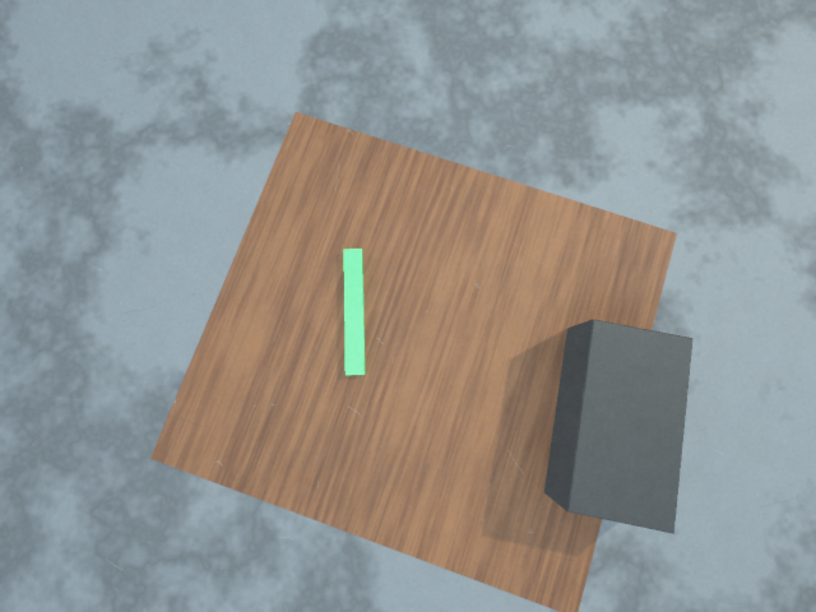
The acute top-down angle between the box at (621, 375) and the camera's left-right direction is 79°.
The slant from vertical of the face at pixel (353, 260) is 90°.
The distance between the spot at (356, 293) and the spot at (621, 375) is 19.9 cm.
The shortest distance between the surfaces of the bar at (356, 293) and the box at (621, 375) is 14.9 cm.
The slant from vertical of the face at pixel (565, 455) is 0°.
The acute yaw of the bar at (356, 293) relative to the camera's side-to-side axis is 88°.
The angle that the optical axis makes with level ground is 80°.
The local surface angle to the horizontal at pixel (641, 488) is 0°.
